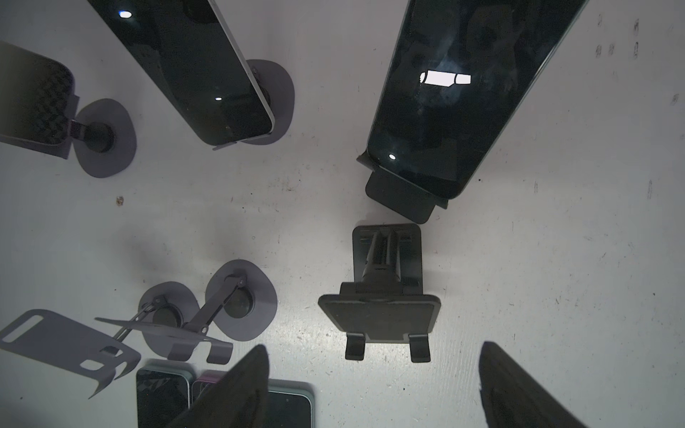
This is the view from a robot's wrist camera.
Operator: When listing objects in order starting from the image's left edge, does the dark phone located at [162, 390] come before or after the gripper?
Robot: before
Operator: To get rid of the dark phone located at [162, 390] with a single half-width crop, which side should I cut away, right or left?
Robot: left
